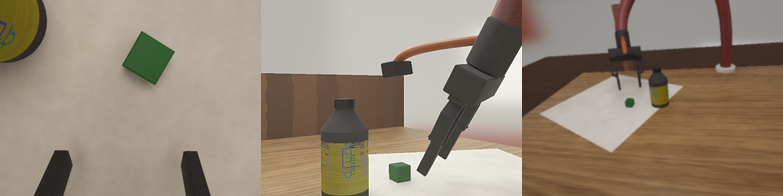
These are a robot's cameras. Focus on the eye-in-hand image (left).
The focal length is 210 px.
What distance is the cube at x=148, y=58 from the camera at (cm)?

14.6 cm

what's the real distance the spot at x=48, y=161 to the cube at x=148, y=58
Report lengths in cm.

12.2 cm

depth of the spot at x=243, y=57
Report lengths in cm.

17.5 cm

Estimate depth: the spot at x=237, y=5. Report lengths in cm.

16.9 cm

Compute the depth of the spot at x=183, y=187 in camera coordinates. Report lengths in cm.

19.0 cm

